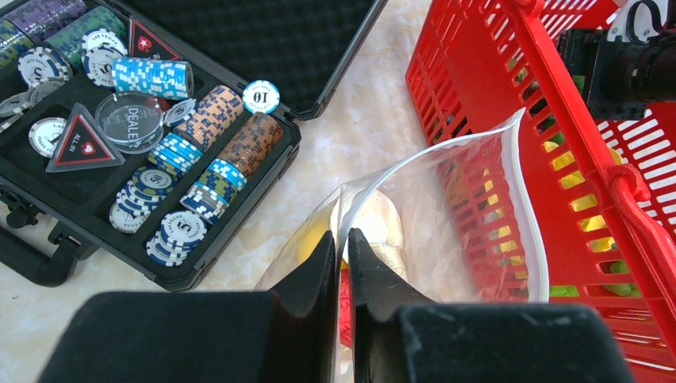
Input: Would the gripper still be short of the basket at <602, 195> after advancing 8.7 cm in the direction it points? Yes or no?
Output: No.
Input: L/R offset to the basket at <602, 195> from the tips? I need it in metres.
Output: 0.166 to the right
